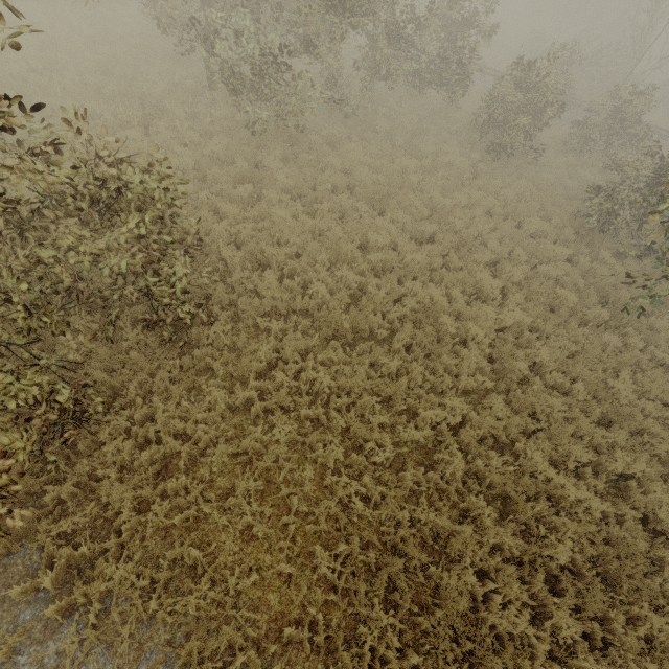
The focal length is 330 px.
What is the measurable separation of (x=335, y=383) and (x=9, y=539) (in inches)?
204

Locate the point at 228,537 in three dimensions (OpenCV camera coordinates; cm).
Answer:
(-160, 307, 504)

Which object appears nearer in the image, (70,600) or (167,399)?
(70,600)

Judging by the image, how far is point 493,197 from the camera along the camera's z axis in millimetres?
13188

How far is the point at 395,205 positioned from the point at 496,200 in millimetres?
4240

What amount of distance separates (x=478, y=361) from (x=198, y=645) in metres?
6.92

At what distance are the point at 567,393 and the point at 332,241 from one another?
6888 millimetres

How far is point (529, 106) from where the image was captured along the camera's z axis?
44.5 ft

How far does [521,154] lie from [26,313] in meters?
18.2

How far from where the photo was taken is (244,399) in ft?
20.3

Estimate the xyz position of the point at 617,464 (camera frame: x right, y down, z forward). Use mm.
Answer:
(5580, 2568, 6602)

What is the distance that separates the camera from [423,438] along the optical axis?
6426 millimetres

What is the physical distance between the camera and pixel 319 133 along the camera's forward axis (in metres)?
13.5

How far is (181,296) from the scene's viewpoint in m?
5.77

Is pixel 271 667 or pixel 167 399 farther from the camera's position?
pixel 167 399

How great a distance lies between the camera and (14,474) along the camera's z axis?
3.37 metres

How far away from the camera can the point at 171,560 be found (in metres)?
4.75

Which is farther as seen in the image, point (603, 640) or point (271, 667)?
point (603, 640)

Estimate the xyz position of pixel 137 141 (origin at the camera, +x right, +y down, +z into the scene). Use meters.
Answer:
(-5.99, -5.86, 10.17)

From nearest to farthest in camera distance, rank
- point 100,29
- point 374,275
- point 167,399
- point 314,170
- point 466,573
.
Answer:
1. point 466,573
2. point 167,399
3. point 374,275
4. point 314,170
5. point 100,29

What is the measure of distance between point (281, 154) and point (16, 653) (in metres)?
12.7

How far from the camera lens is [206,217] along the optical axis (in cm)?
891

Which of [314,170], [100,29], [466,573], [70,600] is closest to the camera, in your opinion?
[70,600]
